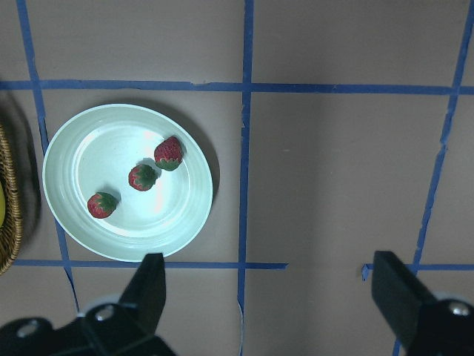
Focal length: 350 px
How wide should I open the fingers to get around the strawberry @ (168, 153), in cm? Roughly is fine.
3 cm.
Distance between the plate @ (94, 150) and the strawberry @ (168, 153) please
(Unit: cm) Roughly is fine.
10 cm.
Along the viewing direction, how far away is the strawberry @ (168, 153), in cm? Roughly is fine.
38 cm.
